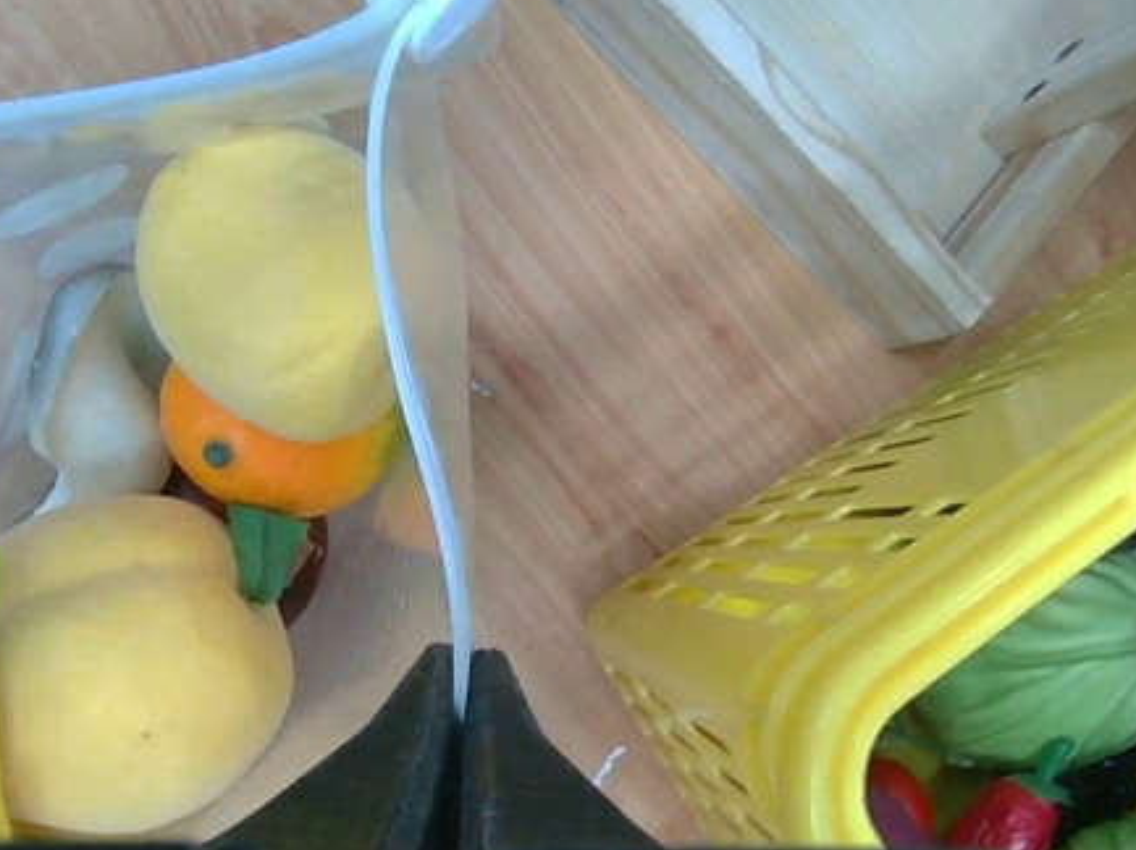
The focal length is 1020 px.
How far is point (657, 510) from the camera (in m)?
0.40
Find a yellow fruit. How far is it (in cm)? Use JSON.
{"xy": [258, 282], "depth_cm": 19.2}
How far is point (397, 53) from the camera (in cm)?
11.8
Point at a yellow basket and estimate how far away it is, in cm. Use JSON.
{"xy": [969, 539], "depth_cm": 16.6}
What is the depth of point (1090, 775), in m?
0.36
